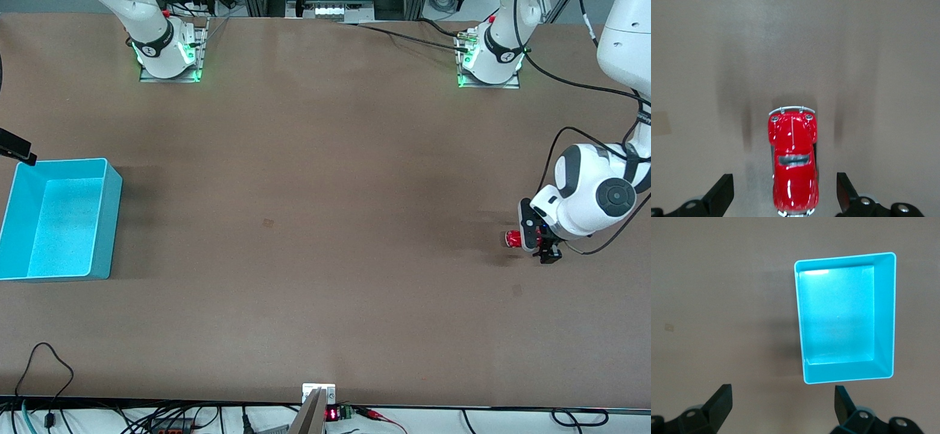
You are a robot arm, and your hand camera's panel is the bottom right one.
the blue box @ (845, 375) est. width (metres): 0.261
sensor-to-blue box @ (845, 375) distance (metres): 0.485
